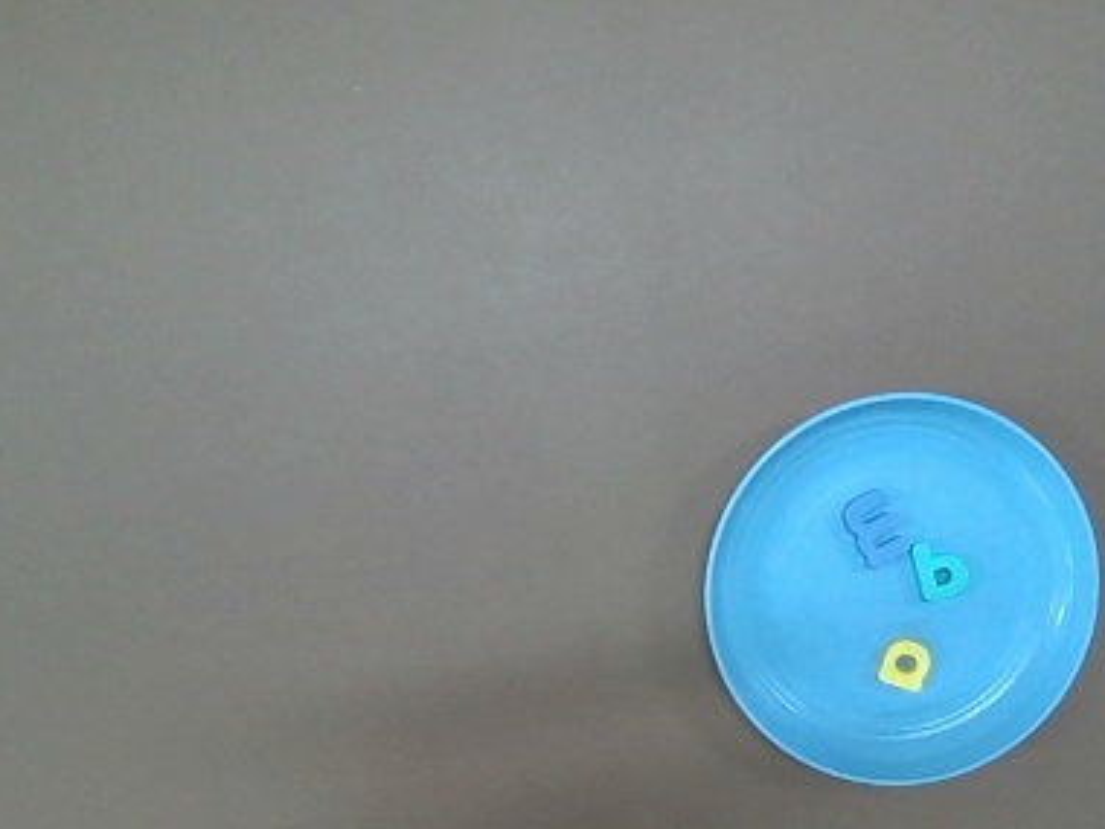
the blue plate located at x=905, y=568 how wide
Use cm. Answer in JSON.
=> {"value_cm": 19.7}
